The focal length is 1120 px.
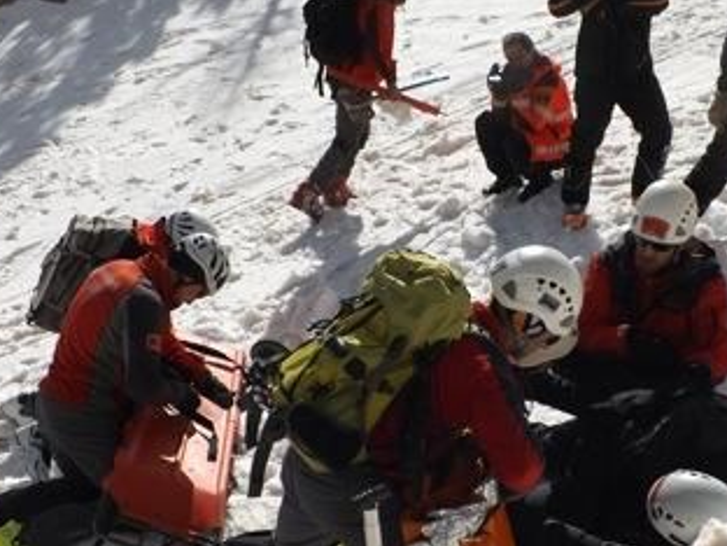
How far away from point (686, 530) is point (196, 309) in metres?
4.49

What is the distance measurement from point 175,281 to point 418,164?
4040 mm

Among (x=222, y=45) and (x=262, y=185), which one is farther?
(x=222, y=45)

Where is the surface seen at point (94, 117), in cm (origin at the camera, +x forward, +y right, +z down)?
(1143, -266, -153)

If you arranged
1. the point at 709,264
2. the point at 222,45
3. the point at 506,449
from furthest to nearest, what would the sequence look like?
the point at 222,45 → the point at 709,264 → the point at 506,449

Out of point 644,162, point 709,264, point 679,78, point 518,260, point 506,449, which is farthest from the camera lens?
point 679,78

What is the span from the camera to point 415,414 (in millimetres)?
3611

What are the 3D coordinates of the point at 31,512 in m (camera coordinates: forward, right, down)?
(5.58, -1.63, 1.18)

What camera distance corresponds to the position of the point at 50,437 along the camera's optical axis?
5467 millimetres

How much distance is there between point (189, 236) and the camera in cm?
530

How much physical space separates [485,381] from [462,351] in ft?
0.41

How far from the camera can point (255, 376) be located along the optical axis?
19.0 ft

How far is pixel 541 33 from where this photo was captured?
10.9 meters

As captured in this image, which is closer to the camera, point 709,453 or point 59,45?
point 709,453

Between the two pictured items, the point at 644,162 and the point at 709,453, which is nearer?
the point at 709,453

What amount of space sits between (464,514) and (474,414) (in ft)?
1.05

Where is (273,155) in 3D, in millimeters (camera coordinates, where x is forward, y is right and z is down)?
(9978, -780, -1029)

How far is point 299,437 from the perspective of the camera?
12.0 ft

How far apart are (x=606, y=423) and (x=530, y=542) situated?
0.86m

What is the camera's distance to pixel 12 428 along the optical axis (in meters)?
6.77

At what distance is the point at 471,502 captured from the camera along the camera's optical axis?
3596mm

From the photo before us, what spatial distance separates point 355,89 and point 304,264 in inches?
51.7

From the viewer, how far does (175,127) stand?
10984 mm
